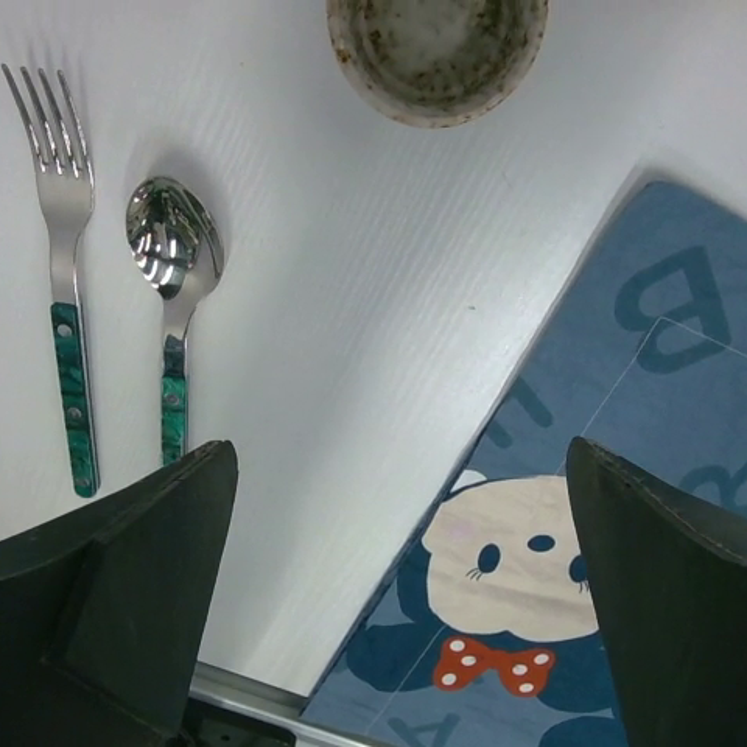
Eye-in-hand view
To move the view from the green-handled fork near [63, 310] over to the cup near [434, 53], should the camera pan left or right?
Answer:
Right
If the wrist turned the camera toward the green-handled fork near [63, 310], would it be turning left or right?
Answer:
Left
